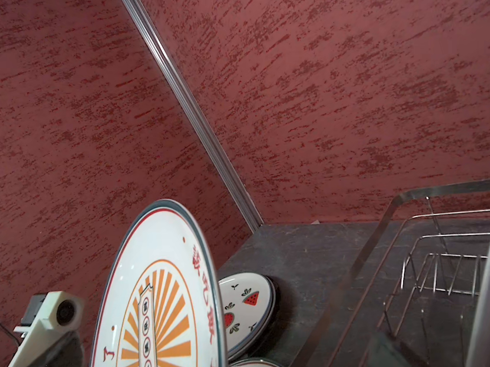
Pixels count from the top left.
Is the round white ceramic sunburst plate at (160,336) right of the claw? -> No
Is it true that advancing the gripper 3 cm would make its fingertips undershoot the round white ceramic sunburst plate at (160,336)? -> Yes
